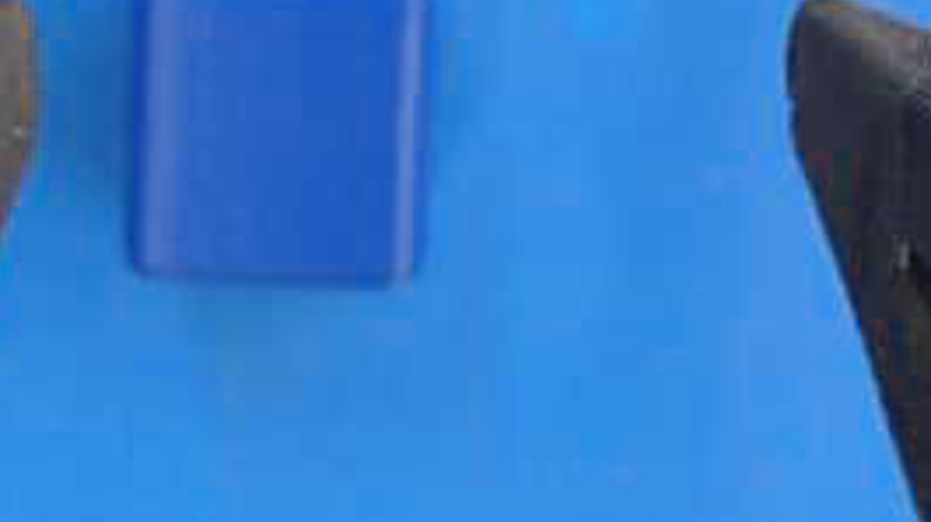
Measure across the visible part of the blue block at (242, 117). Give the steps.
True size ≈ 3.8 cm
Endpoints: (134, 114), (424, 124)
Size in the image = √((424 − 134)² + (124 − 114)²) = 290 px
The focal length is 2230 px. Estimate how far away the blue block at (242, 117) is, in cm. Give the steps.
Depth = focal length × true size / size in the image = 2230 × 3.8 / 290 = 29.2 cm
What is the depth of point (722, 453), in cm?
33.1
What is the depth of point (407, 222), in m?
0.293
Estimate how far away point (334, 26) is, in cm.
28.9
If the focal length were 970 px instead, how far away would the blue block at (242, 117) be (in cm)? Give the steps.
Depth = focal length × true size / size in the image = 970 × 3.8 / 290 = 12.7 cm
